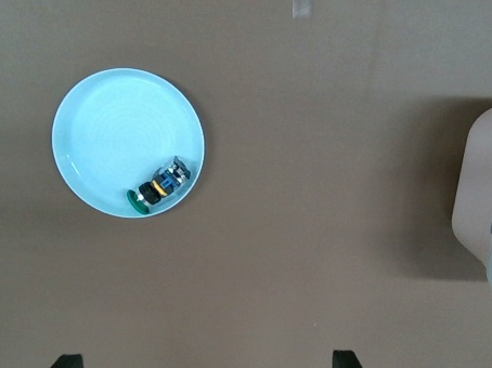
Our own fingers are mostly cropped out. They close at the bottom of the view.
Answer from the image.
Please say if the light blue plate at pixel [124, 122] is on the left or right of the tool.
Should be left.
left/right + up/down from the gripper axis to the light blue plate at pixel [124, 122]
Move the gripper 13.2 cm left and 12.8 cm up.
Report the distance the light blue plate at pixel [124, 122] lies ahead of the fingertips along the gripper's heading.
I'd say 37.3 cm.
